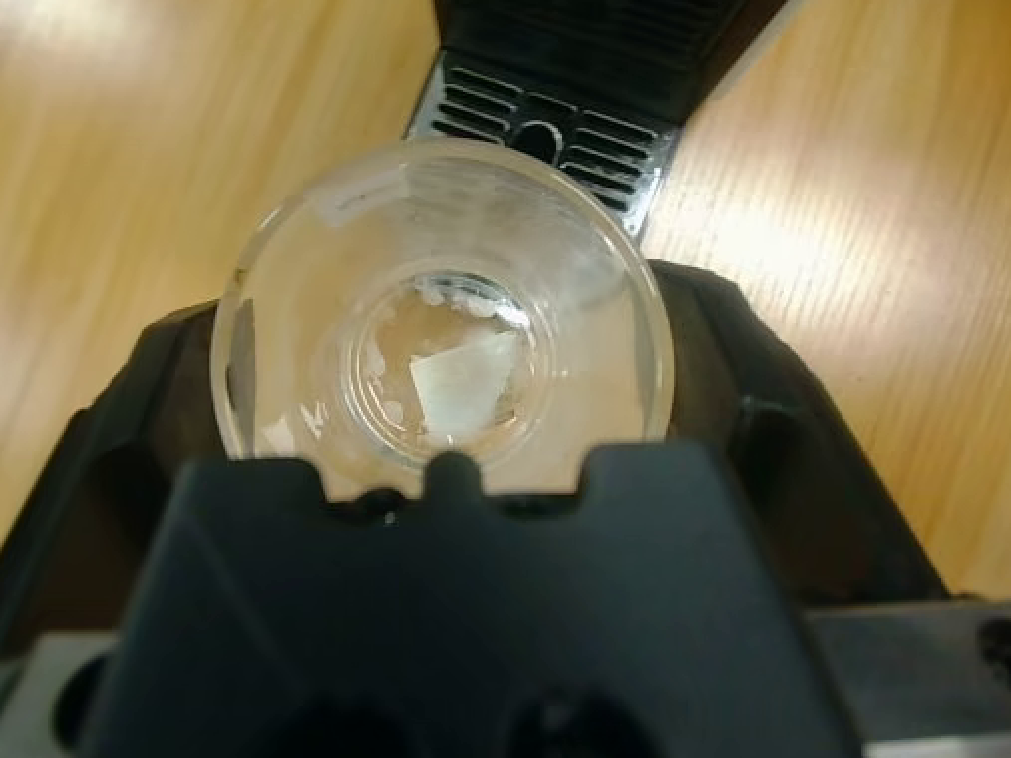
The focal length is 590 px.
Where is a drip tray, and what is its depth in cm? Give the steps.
Position in the image: (615, 152)
Edge pixels: (423, 94), (658, 183)
Apparent size = √((658 - 423)² + (183 - 94)²) = 251 px
Actual size ≈ 8.1 cm
Depth = focal length × actual size / apparent size = 590 × 8.1 / 251 = 19.0 cm
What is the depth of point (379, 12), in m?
0.224
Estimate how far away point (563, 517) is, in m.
0.051
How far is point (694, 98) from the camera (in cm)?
17.6
